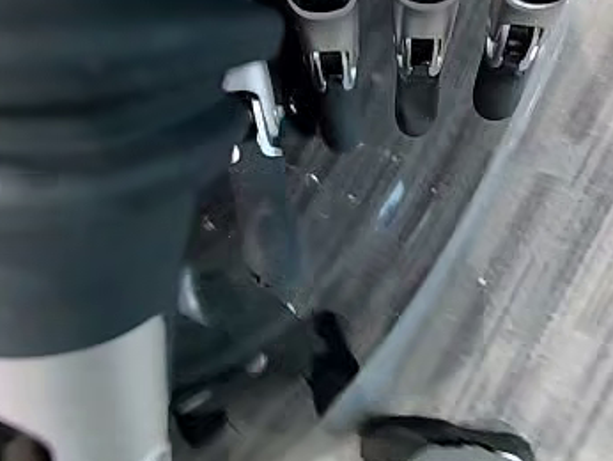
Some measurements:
**Question:** In the actual world, the spot at <422, 41> is how far from the spot at <473, 355>, in m?
**Answer:** ~0.571 m.

**Question:** What is the Euclidean distance between the spot at <594, 406> and the spot at <160, 135>, in m?
**Answer:** ~0.662 m.

**Question:** The spot at <160, 125> and the spot at <594, 302>: distance, in m?
**Answer:** ~0.649 m.

**Question:** Estimate how far from the lens the spot at <160, 135> is. (Unit: m)
**Answer:** ~0.067 m.

**Question:** what depth is the spot at <422, 41> at
(Unit: m)
**Answer:** ~0.154 m.

**Question:** quick check: the spot at <146, 447> or the spot at <594, 406> closer to cam?
**Answer:** The spot at <146, 447>.

**Question:** If you measured from the camera, would the spot at <594, 302> or the spot at <160, 125> be closer?
**Answer:** The spot at <160, 125>.

